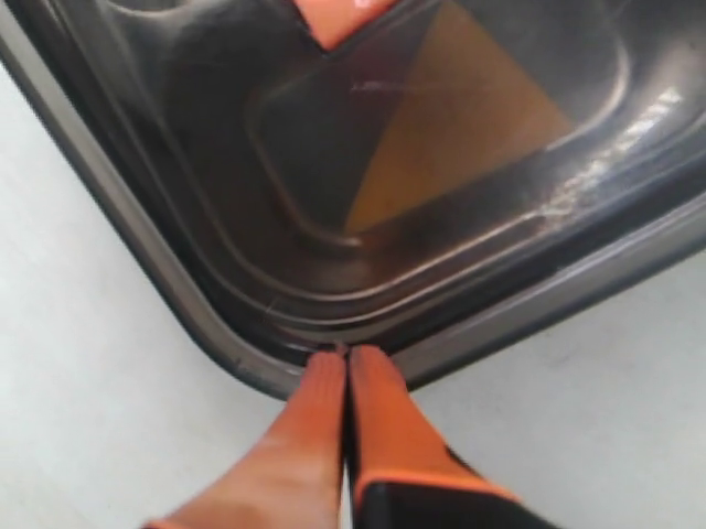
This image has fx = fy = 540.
Q: i need the depth for point (619, 344)
A: Roughly 0.182 m.
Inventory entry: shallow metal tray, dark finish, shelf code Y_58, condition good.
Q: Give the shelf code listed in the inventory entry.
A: Y_58
Q: is the point at pixel (452, 122) behind point (56, 351) depth-wise
A: No.
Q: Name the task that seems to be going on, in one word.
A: Grasping
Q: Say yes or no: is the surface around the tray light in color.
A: Yes, it is pale.
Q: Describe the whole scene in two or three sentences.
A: A dark, shiny tray with rounded corners and a raised rim sits on a pale surface. Inside it are a flat orange-brown piece with straight edges and, at the top edge of the photo, part of a brighter orange-red object. Orange gripper fingers with black parts reach in from the bottom, their tips close together near a corner of the tray.
Q: what depth is point (56, 389) at
A: Roughly 0.208 m.
